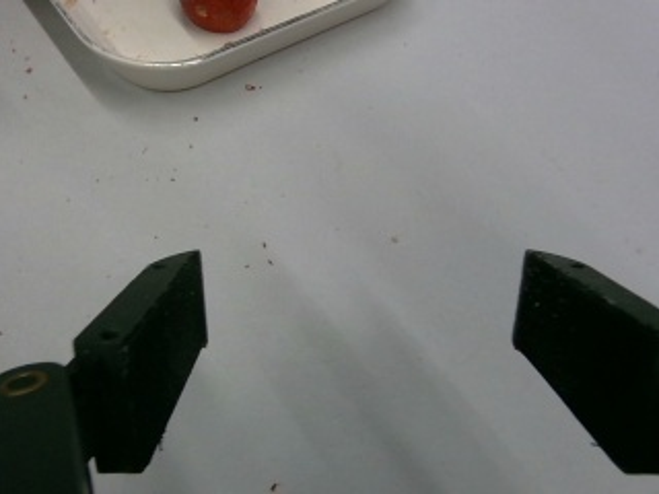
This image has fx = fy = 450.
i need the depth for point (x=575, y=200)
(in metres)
0.176
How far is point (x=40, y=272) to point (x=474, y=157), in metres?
0.155
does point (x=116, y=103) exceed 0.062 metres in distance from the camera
Yes
